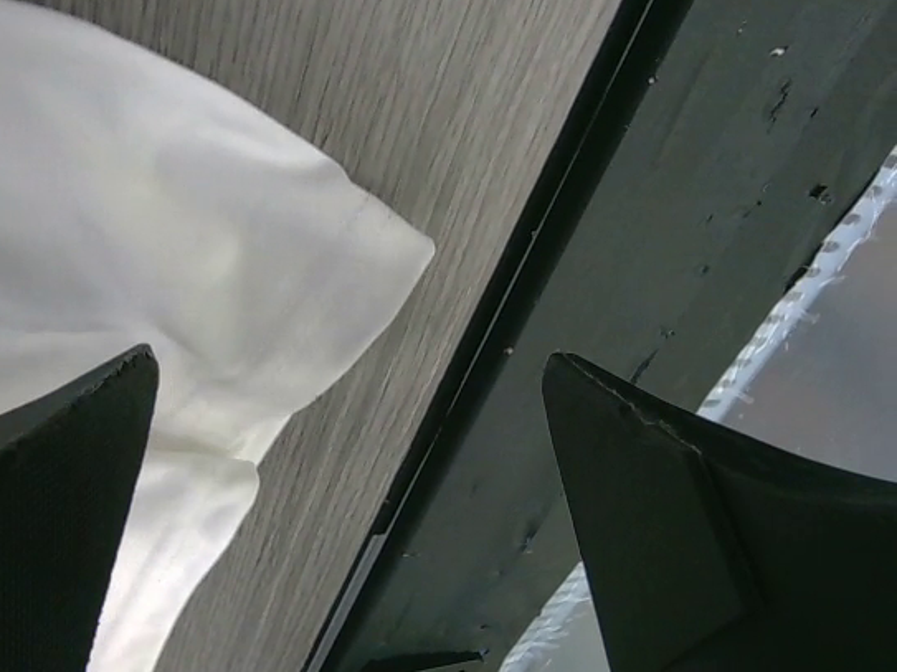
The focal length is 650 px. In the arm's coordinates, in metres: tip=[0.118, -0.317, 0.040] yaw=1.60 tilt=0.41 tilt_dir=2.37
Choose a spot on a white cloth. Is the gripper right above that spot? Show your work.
White cloth: at (61, 200)
Where the gripper would land: (324, 292)
Error right in the picture ~ -0.055 m
Error up in the picture ~ 0.037 m
Picture right, in the arm's axes = (cos(yaw), sin(yaw)) = (cos(1.60), sin(1.60)) = (-0.029, 1.000)
Picture up, in the arm's axes = (-sin(yaw), cos(yaw)) = (-1.000, -0.029)
Move = error right * picture right + error up * picture up = -0.055 * (-0.029, 1.000) + 0.037 * (-1.000, -0.029) = (-0.035, -0.056) m
New position = tip + move = (0.118, -0.317) + (-0.035, -0.056) = (0.083, -0.373) m
Length of the move = sqrt((-0.035)**2 + (-0.056)**2) = 0.066 m
Lined up (within 0.02 m)? 0.066 >= 0.02, so no
